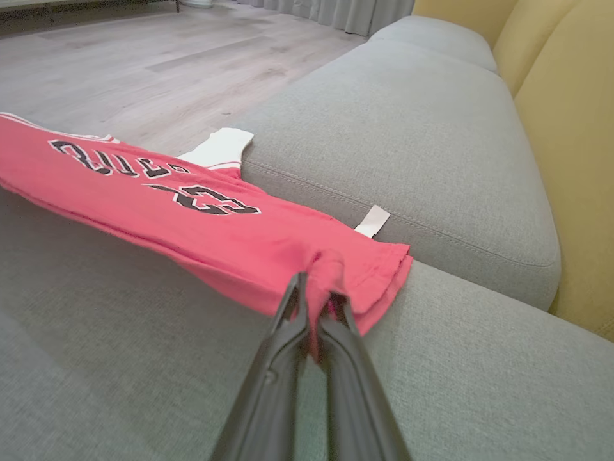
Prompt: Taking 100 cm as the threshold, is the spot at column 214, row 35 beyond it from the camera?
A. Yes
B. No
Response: A

